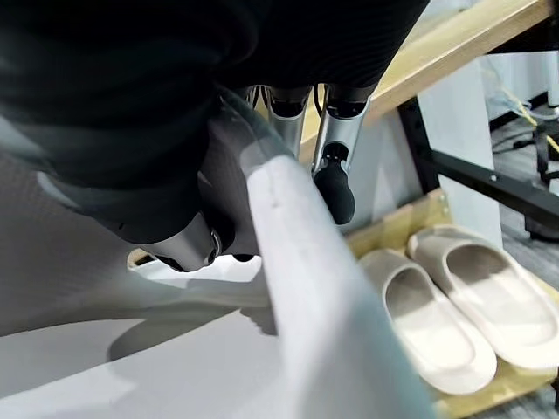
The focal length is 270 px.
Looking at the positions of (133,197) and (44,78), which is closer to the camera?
(44,78)

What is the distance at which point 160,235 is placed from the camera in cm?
7.8

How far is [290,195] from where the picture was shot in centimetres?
6.1

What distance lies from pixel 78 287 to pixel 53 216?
5.0 centimetres

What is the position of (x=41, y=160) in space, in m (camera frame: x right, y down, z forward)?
(-0.044, -0.012, 0.054)

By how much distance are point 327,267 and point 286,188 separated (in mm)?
20

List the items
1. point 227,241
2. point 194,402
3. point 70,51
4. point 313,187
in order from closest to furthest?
point 70,51, point 313,187, point 227,241, point 194,402

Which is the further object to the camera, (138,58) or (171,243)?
(171,243)

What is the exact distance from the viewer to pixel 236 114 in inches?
2.85

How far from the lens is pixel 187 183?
0.072m

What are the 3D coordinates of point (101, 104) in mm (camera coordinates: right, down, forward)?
(-29, -21, 48)

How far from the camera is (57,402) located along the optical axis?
14.4 cm

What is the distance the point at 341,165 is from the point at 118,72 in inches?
4.15

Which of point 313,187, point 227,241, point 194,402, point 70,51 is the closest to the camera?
point 70,51

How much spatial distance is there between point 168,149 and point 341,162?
0.092 meters

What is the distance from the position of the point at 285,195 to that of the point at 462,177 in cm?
50.1

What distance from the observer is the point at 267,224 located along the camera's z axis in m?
0.061

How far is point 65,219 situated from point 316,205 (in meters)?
0.168

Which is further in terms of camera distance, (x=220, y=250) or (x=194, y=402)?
(x=194, y=402)

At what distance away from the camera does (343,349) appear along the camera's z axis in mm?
45

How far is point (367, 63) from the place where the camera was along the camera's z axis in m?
0.077

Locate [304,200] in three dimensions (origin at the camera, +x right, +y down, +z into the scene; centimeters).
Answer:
(0.8, -0.5, 6.0)

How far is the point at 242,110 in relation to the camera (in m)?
0.074
